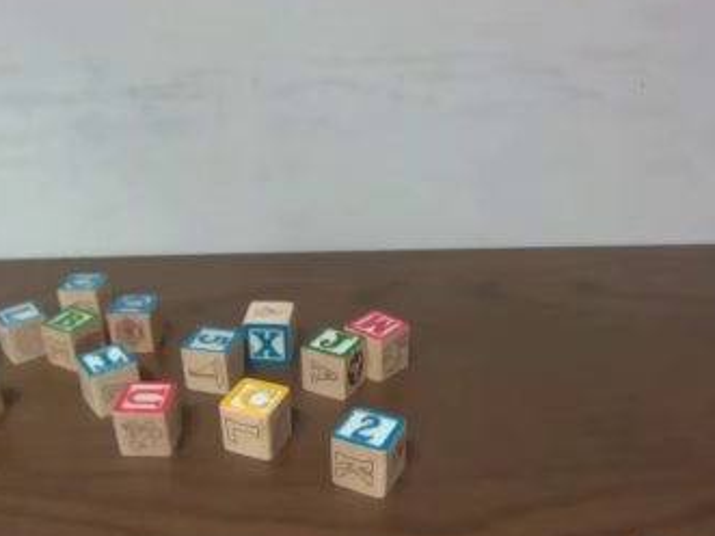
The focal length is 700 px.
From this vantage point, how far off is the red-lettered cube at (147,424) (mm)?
About 376 mm.

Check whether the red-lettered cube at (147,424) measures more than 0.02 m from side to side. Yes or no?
Yes.

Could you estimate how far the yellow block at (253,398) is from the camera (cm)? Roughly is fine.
About 37 cm.

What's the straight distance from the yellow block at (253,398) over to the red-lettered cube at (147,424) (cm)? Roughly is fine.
About 6 cm.

